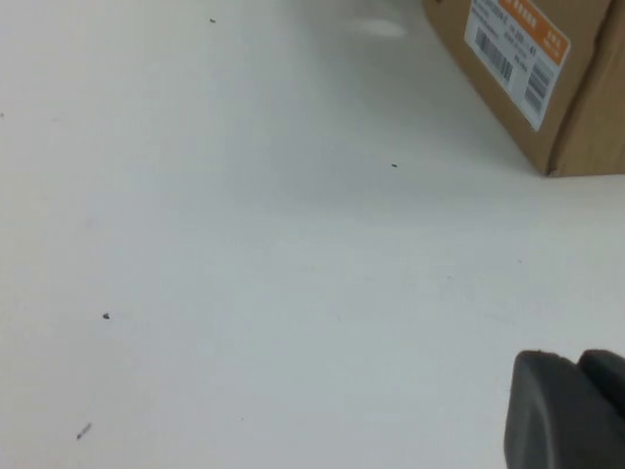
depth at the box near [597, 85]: 32.2 cm
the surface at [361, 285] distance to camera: 29.1 cm
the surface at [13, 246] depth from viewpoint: 28.7 cm
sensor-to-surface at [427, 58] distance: 44.9 cm
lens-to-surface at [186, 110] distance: 37.6 cm
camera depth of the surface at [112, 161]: 33.6 cm
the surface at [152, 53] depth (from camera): 41.7 cm
